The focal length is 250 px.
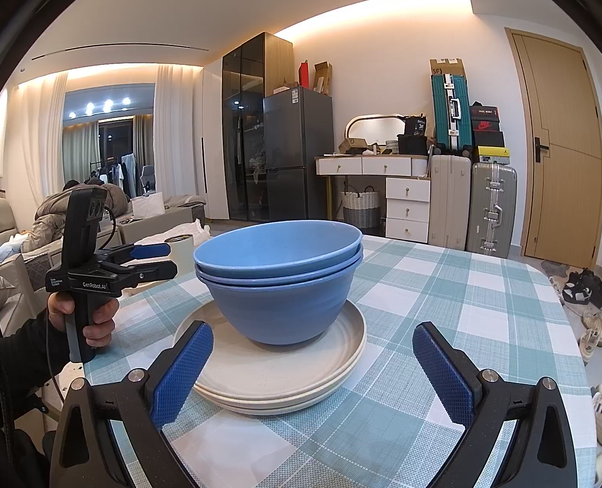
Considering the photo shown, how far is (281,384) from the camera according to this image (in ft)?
0.743

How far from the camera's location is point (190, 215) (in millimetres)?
1517

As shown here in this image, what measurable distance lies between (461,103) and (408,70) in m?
0.843

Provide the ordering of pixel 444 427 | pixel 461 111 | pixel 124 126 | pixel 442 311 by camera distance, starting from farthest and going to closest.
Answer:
pixel 124 126
pixel 461 111
pixel 442 311
pixel 444 427

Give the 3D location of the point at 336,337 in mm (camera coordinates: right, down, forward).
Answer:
(42, 115, 281)

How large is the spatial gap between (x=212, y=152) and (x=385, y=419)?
3912 mm

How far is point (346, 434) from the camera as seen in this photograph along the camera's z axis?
17.0 cm

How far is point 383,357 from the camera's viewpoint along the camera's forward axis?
0.268 m

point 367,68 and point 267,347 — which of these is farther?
point 367,68

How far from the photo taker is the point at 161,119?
3.135 m

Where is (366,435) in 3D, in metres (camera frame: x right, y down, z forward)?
(0.058, 0.174, 0.166)

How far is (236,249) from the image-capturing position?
0.331m

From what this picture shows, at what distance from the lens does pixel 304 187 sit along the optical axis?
2.482 metres

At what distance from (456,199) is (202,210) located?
7.062 ft

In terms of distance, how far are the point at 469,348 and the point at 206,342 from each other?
320 mm

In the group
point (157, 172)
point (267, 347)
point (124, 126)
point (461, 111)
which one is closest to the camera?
point (267, 347)

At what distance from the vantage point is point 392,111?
2.189 meters

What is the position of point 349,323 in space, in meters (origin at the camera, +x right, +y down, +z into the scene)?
(0.061, 0.101, 0.294)

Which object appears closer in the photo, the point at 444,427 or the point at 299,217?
the point at 444,427

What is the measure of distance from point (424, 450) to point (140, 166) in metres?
5.414

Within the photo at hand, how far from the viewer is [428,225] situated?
185.3cm

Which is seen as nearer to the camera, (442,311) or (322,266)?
(322,266)

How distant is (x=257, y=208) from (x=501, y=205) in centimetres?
279.3
